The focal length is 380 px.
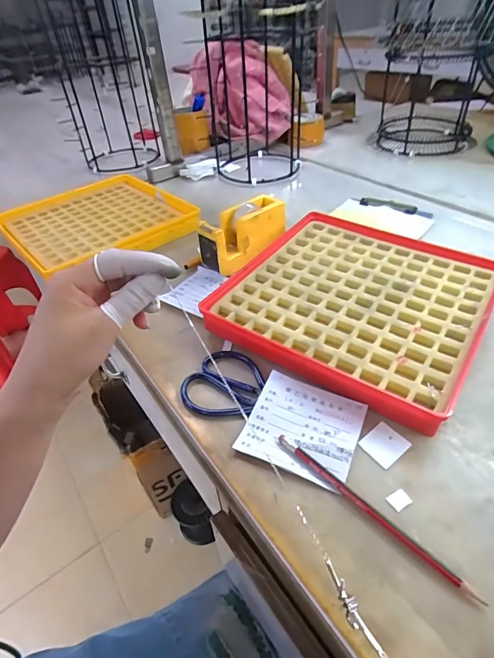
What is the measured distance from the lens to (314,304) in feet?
1.428

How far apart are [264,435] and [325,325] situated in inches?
5.57

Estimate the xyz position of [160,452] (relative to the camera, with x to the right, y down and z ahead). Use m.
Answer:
(-0.194, 0.276, 0.848)

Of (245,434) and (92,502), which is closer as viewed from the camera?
(245,434)

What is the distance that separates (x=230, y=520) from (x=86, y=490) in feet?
2.695

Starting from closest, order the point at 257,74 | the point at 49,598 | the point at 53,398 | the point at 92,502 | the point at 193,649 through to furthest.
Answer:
the point at 53,398 < the point at 193,649 < the point at 49,598 < the point at 257,74 < the point at 92,502

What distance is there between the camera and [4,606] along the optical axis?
743mm

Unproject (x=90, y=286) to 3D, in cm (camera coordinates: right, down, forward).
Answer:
(-10.6, -2.9, 25.9)

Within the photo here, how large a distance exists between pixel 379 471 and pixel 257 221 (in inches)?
13.58

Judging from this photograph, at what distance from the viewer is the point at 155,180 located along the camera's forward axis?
31.36 inches

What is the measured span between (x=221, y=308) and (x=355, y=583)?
282 mm

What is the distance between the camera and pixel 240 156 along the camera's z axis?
859 mm

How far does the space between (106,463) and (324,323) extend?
0.842 m

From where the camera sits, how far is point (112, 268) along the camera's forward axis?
25.7 cm

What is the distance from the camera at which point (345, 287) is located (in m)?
0.455

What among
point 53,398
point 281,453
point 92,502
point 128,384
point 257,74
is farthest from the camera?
point 92,502

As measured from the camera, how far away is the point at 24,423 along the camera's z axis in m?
0.269

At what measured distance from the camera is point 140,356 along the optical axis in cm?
41.7

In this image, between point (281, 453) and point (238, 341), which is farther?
point (238, 341)

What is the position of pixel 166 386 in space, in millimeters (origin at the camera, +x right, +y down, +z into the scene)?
(-82, 59, 391)

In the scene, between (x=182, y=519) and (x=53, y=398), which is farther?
(x=182, y=519)

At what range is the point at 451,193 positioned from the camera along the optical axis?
689 mm
